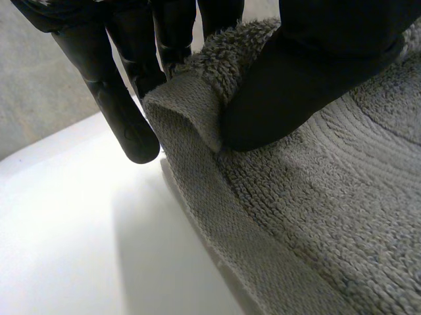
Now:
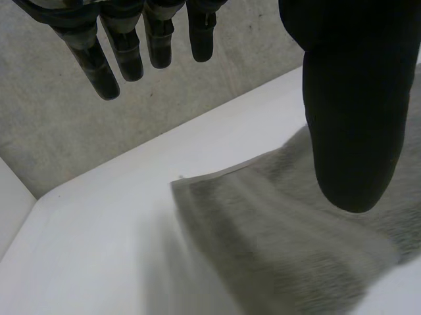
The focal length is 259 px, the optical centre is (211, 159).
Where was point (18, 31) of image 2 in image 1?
out of view
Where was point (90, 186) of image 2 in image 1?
[59, 148]
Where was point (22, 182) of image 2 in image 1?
out of view
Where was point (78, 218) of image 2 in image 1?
[42, 184]
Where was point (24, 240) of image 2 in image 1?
out of view
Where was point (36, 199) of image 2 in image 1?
out of view
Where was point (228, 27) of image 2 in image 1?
out of view
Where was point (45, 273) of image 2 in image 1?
out of view
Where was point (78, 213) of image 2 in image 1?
[42, 178]
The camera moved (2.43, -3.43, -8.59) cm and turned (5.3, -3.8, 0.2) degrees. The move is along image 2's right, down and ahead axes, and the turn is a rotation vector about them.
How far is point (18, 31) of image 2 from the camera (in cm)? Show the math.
Same point in image 1: out of view, so can't triangulate
Estimated depth ~ 51.3 cm
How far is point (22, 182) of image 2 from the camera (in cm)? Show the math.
Same point in image 1: out of view, so can't triangulate
Estimated depth ~ 59.0 cm
